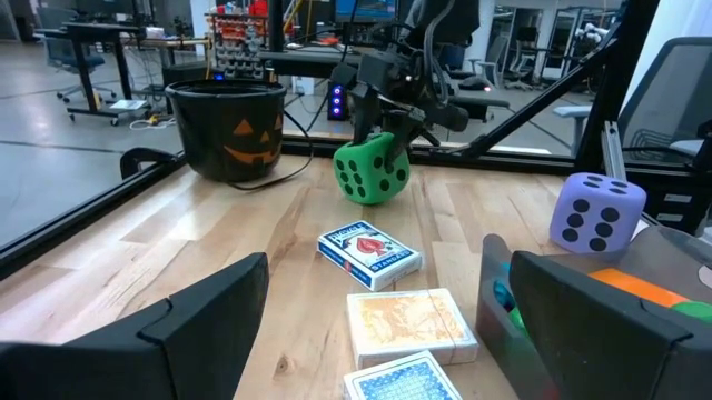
> Straight-line distance, gripper fingertips to the green die at 372,182? Use cm. Answer in JSON.
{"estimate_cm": 37.8}
